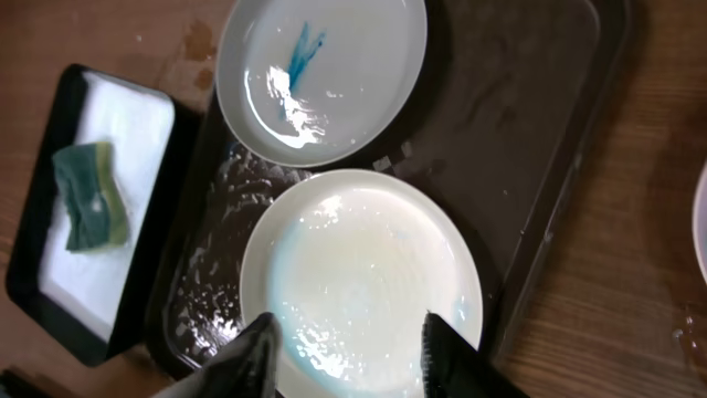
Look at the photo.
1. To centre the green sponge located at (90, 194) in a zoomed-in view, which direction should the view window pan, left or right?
left
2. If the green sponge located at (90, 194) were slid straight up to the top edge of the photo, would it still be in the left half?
yes
